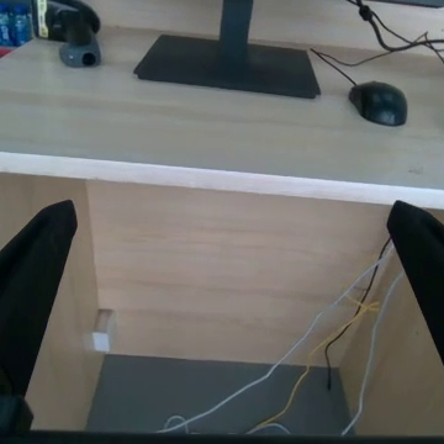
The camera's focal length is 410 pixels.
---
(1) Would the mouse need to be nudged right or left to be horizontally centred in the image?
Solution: Left.
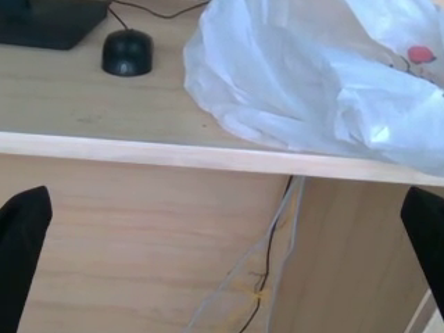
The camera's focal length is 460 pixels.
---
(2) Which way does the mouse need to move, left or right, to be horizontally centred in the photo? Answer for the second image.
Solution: Right.
